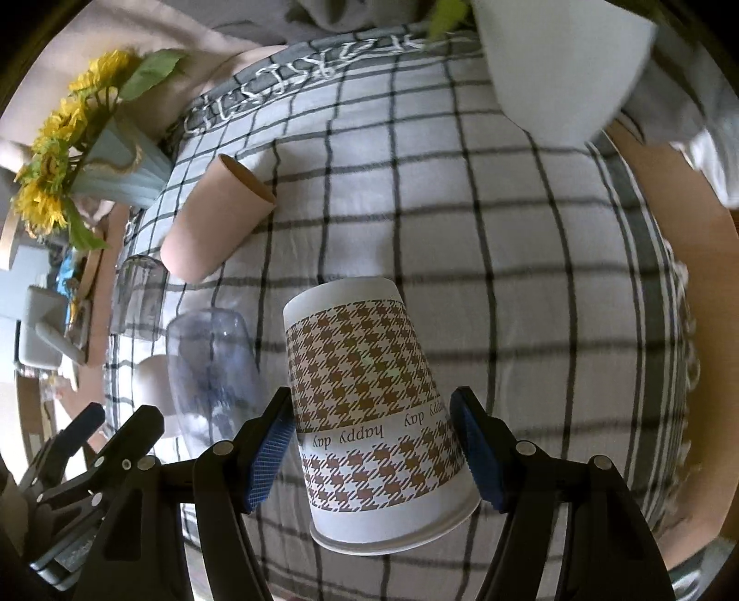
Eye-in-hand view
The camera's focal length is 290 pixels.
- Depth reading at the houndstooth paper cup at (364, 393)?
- 3.4 in
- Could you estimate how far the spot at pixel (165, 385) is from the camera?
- 7.4 in
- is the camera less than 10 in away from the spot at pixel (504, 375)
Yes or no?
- yes
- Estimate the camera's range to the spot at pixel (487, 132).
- 7.6 in
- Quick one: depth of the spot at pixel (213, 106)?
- 11.6 in
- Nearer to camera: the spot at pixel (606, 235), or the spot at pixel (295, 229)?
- the spot at pixel (606, 235)
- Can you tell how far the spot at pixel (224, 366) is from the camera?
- 6.7 in
